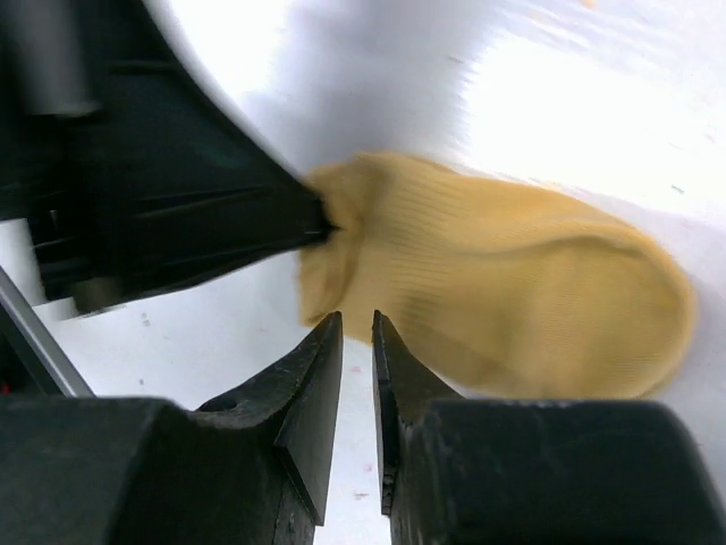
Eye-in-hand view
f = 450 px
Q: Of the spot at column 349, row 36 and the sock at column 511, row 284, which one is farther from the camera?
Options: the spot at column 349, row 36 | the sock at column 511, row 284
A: the spot at column 349, row 36
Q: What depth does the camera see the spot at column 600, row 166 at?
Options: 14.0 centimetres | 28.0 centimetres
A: 14.0 centimetres
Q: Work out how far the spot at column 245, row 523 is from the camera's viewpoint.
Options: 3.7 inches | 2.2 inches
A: 2.2 inches
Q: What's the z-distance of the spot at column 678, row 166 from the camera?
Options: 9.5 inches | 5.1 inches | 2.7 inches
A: 5.1 inches
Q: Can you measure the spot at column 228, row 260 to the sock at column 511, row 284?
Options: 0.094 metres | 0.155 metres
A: 0.094 metres
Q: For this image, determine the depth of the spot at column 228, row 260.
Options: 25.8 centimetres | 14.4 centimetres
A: 14.4 centimetres
